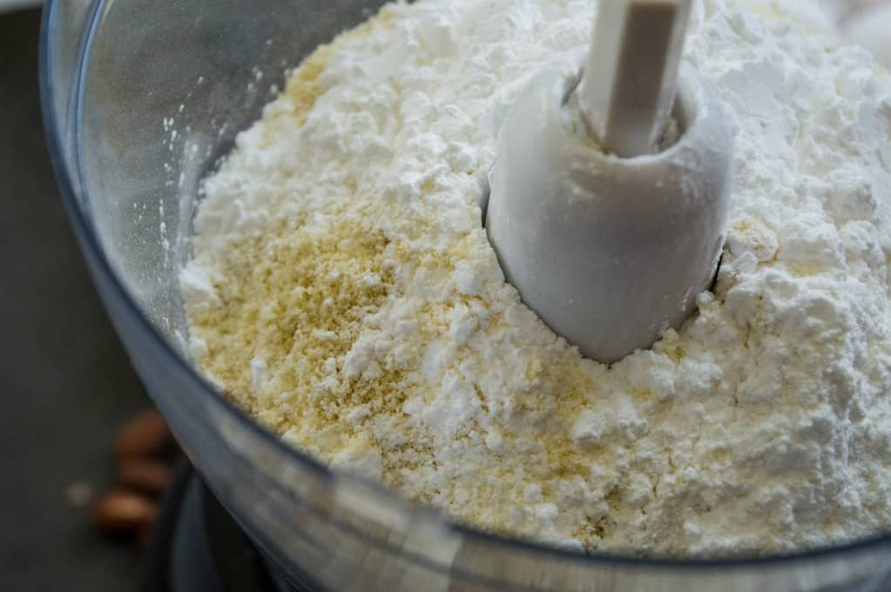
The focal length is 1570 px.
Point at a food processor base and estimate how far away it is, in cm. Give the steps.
Position in the image: (205, 548)
Endpoints: (158, 516), (323, 589)
Apparent size = sqrt((323 - 158)^2 + (589 - 516)^2) = 180 px
Actual size: about 4.6 cm
Depth = focal length * actual size / apparent size = 1570 * 4.6 / 180 = 40.1 cm
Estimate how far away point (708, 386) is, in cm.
33.3
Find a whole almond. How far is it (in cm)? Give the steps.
Position in the image: (123, 512)
Endpoints: (91, 514), (157, 509)
Apparent size = sqrt((157 - 91)^2 + (514 - 509)^2) = 66 px
Actual size: about 2.1 cm
Depth = focal length * actual size / apparent size = 1570 * 2.1 / 66 = 50.0 cm
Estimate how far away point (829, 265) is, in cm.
34.2
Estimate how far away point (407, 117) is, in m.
0.372
